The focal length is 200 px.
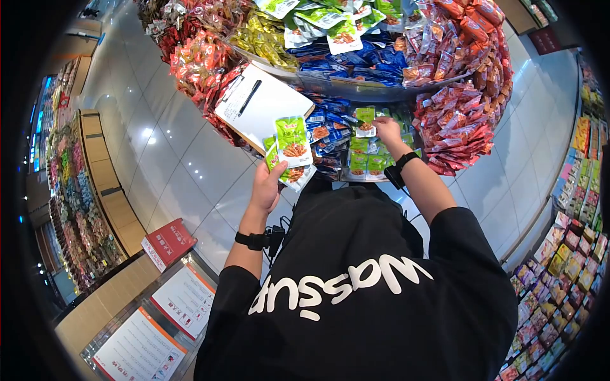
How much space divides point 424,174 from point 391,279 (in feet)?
0.872

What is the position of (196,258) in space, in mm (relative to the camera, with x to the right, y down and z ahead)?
(-1309, 744, 1724)

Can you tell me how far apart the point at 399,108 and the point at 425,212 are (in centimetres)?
42.1

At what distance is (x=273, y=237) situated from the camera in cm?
41.7

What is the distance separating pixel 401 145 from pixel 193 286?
2001 millimetres

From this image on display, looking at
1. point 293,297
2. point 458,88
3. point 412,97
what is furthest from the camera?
point 412,97

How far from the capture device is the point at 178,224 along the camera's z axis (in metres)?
1.570

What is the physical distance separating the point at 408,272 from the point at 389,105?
0.594m

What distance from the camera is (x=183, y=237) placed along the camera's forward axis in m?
1.532

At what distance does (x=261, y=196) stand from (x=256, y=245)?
0.106 metres

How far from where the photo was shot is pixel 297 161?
396 mm

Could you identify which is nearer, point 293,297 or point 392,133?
point 293,297

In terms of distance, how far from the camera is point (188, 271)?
147.0 centimetres

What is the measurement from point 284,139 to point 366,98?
364mm

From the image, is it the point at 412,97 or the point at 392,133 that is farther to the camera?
the point at 412,97

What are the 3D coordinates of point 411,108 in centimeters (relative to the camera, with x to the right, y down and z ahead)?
(33.5, -28.9, 60.0)

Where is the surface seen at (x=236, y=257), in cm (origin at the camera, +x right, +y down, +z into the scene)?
(-17.0, 14.2, 36.6)

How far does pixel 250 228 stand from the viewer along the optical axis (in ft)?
1.256

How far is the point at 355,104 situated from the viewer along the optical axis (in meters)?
0.637

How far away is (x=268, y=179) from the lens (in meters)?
0.373

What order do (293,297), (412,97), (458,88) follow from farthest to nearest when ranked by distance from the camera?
(412,97)
(458,88)
(293,297)

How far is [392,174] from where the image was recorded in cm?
49.9
